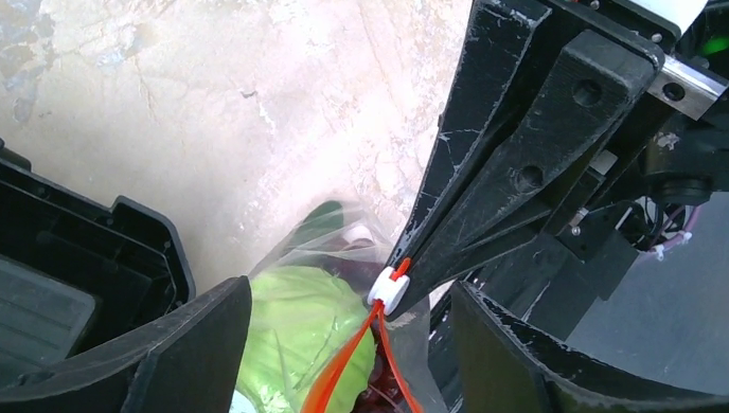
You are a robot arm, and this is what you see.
[INFO] the surface at (286, 158) observed depth: 41.0 centimeters
[INFO] nearest to cam (the surface at (627, 41)|the surface at (302, 376)): the surface at (627, 41)
[INFO] depth of the surface at (606, 121): 12.6 centimeters
[INFO] measured depth of the surface at (555, 86): 12.9 centimeters
[INFO] camera range to the surface at (269, 237): 40.2 centimeters
[INFO] camera range to the surface at (159, 301): 32.7 centimeters
